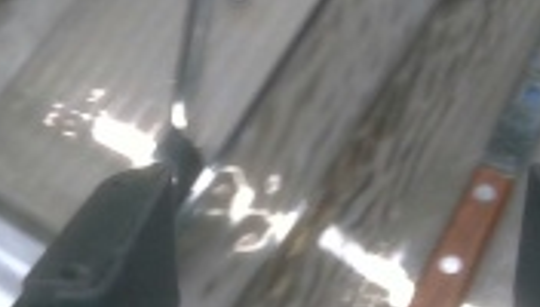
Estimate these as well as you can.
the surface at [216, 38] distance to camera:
28 cm
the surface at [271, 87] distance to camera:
17 cm
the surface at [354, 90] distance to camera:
23 cm
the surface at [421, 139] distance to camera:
22 cm
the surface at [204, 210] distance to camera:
17 cm
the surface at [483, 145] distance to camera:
23 cm
